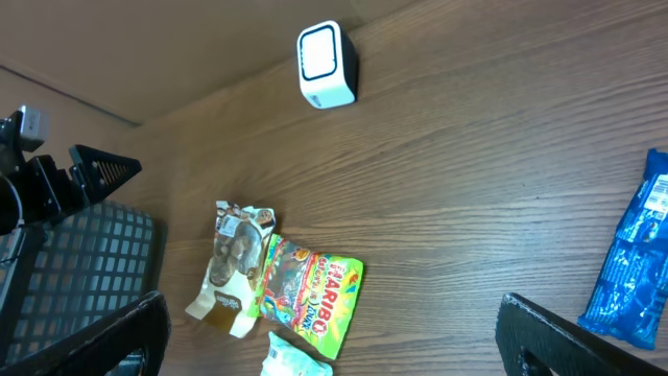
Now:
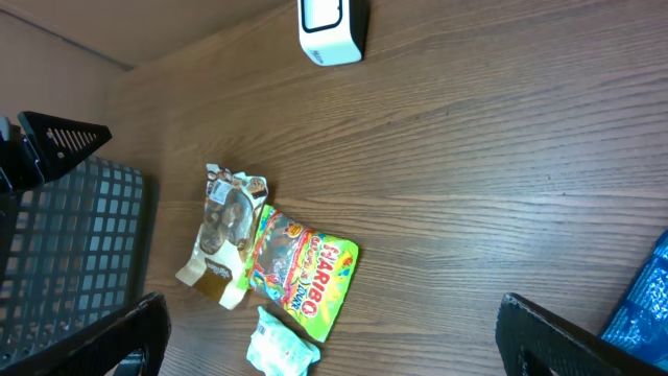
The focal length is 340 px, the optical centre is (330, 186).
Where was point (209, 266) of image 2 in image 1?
[218, 299]
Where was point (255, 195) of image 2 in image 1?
[263, 226]
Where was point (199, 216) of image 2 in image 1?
[208, 252]
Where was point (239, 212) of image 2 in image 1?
[248, 243]
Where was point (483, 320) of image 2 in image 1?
[483, 318]
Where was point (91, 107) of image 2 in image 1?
hidden
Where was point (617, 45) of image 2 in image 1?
[562, 76]
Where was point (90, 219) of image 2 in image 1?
[102, 259]
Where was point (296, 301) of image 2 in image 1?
[307, 321]
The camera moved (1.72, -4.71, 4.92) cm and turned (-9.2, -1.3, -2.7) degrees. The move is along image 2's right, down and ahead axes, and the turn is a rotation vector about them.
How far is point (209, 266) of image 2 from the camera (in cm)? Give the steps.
Same point in image 1: (218, 299)
Lens distortion: small
Without the rotation = (218, 299) rotated by (9.2, 1.3, 2.7) degrees = (227, 236)
Parallax in y = 236 − 266 = -30 px
Pixels from centre = 236 − 186 = 50 px
Depth = (focal length × move down − pixels from centre × move ahead) ÷ parallax = (340 × (-4.71) − 50 × 4.92) ÷ (-30) = (-1601.4 − 246) ÷ (-30) = -1847.4 ÷ (-30) = 61.6 cm
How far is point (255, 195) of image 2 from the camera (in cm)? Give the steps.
Same point in image 1: (263, 226)
Lens distortion: small
Without the rotation = (263, 226) rotated by (9.2, 1.3, 2.7) degrees = (271, 168)
Parallax in y = 168 − 195 = -27 px
Pixels from centre = 168 − 186 = -18 px
Depth = (focal length × move down − pixels from centre × move ahead) ÷ parallax = (340 × (-4.71) − (-18) × 4.92) ÷ (-27) = (-1601.4 − (-88.56)) ÷ (-27) = -1512.84 ÷ (-27) = 56.0 cm
